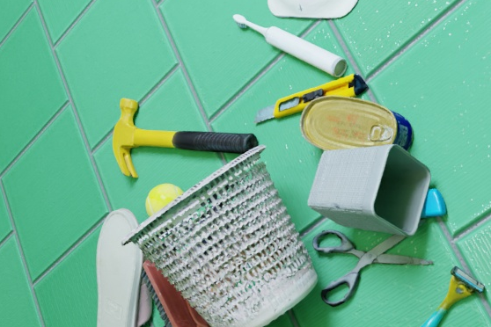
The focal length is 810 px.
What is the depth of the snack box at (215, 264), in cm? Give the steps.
Opposite edges: (216, 204), (216, 326)
Physical size across the line of sight ≈ 18.3 cm
Size in pixels = 326 − 204 = 122 px
Distance from the camera = focal length × physical size ÷ size in pixels = 810 × 18.3 ÷ 122 = 121.5 cm
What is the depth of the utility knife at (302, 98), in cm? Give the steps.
Opposite edges: (256, 114), (366, 83)
Physical size across the line of sight ≈ 15.8 cm
Size in pixels = √((366 − 256)² + (114 − 83)²) = 114 px
Distance from the camera = focal length × physical size ÷ size in pixels = 810 × 15.8 ÷ 114 = 112.3 cm
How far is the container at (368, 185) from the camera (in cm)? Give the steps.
Opposite edges: (309, 190), (427, 190)
Physical size across the line of sight ≈ 14.4 cm
Size in pixels = 427 − 309 = 118 px
Distance from the camera = focal length × physical size ÷ size in pixels = 810 × 14.4 ÷ 118 = 98.8 cm
